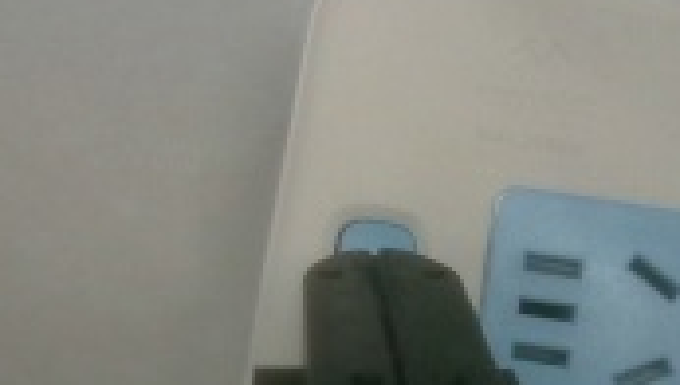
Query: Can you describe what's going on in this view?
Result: A dark two-part gripper reaches up from the bottom, its tip in front of a small blue button on a pale, cream-coloured power strip. To the right is a blue panel with socket slots, and a plain grey surface fills the left side.
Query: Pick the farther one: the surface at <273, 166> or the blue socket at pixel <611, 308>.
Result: surface at <273, 166>
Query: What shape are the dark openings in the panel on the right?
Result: Narrow rectangular slots
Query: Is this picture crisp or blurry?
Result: It's rather blurry, with soft edges and little fine detail.
